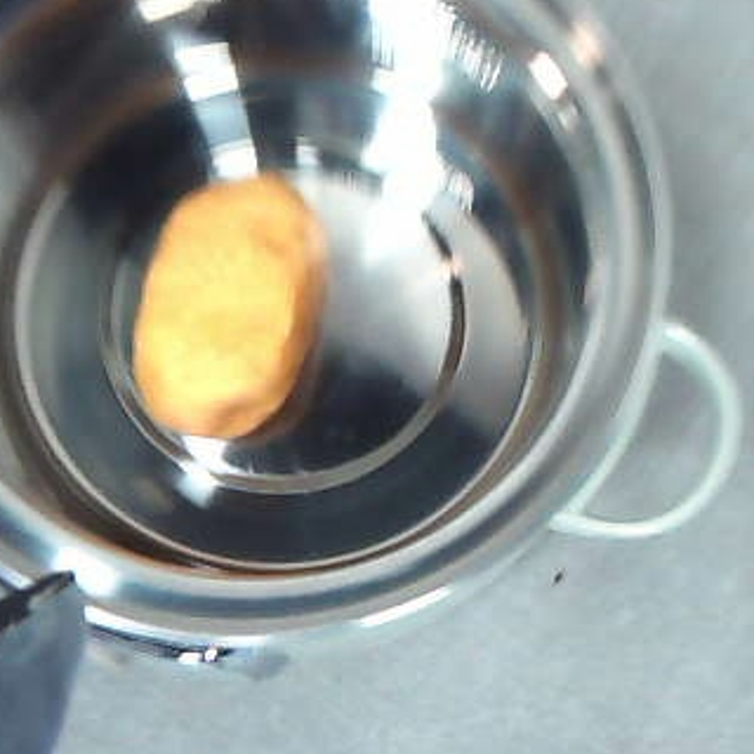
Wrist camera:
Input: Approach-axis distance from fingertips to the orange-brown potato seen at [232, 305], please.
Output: about 20.1 cm
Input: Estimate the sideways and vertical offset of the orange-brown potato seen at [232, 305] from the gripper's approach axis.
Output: left by 7.4 cm, down by 2.0 cm
